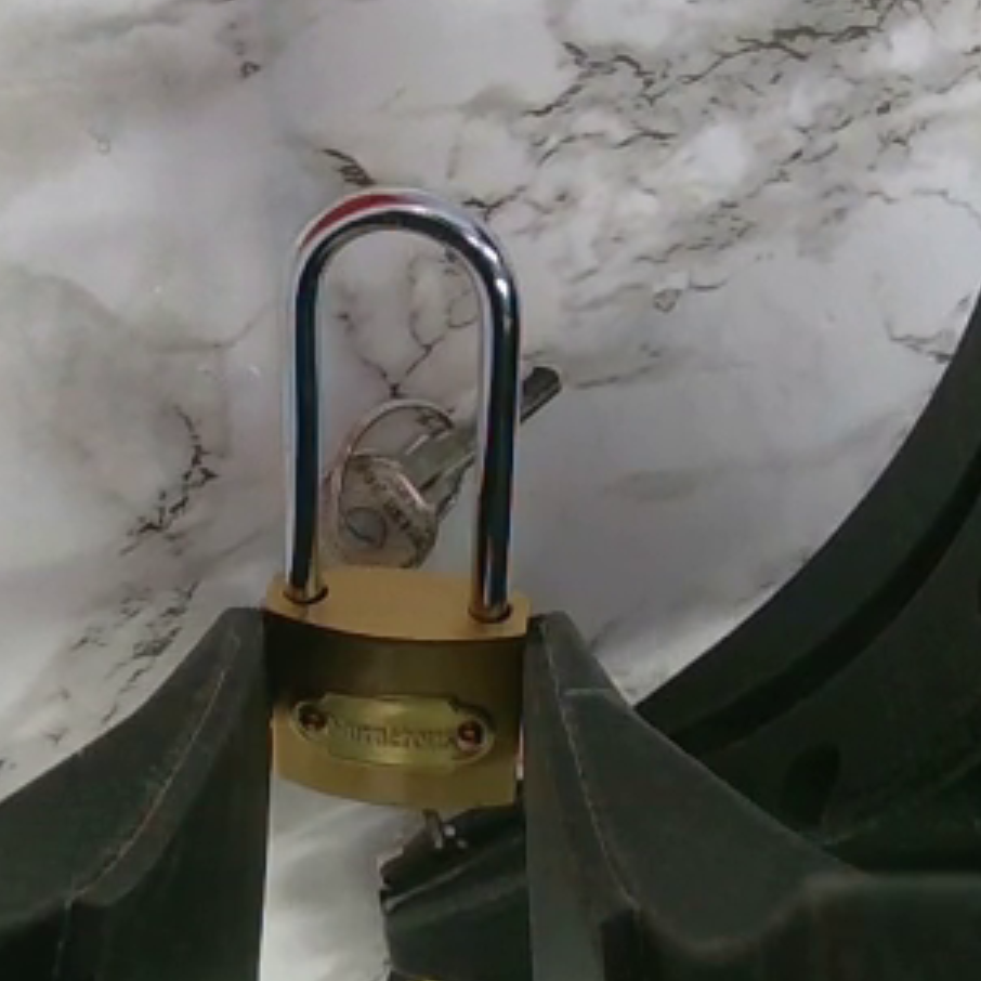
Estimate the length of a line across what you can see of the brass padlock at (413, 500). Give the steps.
Physical size ≈ 2.4 cm
Opposite edges: (291, 492), (511, 507)
Size in the image = √((511 - 291)² + (507 - 492)²) = 221 px
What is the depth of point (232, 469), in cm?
18.0
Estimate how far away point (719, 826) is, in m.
0.09
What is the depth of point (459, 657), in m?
0.13
